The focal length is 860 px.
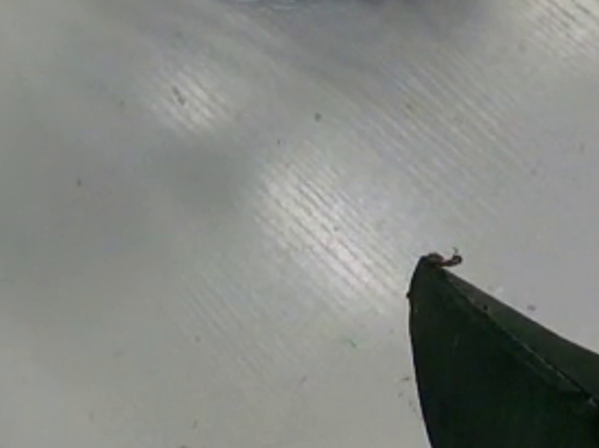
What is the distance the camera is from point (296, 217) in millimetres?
406

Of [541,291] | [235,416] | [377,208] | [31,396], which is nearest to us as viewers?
[541,291]

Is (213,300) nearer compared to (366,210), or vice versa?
(366,210)

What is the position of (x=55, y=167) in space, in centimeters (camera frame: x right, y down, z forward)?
(-13.5, -3.1, 46.4)

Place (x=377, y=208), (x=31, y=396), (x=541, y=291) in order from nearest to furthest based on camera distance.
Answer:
(x=541, y=291) → (x=377, y=208) → (x=31, y=396)

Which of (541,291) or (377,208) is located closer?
(541,291)

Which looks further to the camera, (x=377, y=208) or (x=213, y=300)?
(x=213, y=300)

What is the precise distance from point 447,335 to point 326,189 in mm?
270

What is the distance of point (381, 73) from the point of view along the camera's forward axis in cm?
38.7

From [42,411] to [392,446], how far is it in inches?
7.92

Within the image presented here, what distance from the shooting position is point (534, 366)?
0.332 feet

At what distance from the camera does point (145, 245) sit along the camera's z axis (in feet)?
1.447

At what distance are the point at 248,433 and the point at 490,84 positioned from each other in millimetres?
198

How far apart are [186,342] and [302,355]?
0.206 feet

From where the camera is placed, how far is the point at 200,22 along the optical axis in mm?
423

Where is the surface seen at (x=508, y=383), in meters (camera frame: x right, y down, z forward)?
(0.024, 0.019, 0.107)

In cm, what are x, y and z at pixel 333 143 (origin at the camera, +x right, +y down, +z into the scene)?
(1.5, -3.7, 39.7)

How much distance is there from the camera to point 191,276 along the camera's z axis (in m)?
0.431

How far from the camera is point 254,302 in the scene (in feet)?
1.366

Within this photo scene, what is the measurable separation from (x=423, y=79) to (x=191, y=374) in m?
0.183

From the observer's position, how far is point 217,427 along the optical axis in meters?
0.428

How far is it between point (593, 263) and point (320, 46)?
5.86 inches

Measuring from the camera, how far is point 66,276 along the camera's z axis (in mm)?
464
